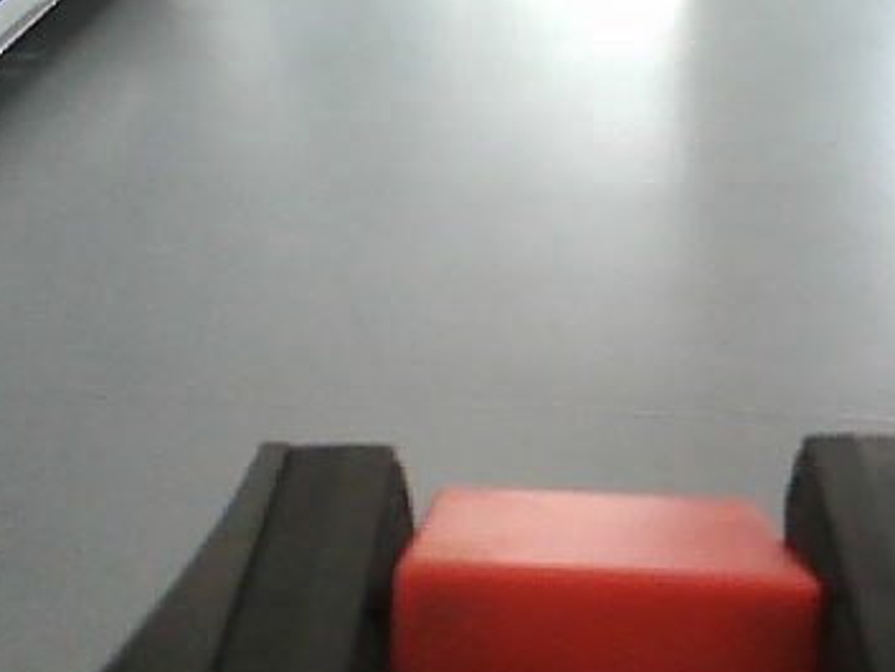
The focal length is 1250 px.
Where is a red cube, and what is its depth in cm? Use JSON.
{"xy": [607, 652], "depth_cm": 9.5}
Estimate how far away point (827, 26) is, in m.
2.825
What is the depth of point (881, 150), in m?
2.303
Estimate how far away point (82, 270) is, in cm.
204.8
